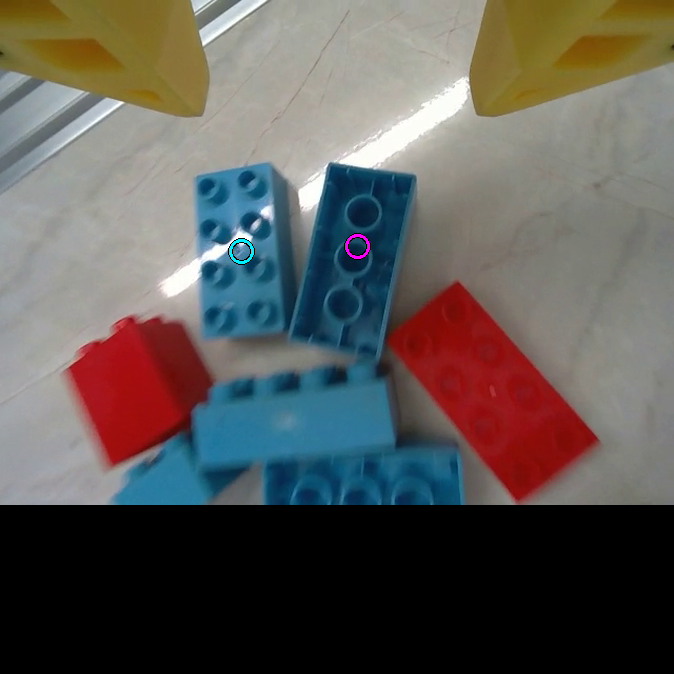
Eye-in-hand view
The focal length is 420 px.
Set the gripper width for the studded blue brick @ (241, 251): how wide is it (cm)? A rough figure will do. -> About 4 cm.
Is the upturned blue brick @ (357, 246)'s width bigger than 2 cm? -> Yes.
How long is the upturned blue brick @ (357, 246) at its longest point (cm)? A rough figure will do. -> About 6 cm.
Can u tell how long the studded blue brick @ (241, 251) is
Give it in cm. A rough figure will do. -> About 6 cm.
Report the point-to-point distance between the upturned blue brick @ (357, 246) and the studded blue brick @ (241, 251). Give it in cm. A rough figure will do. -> About 4 cm.
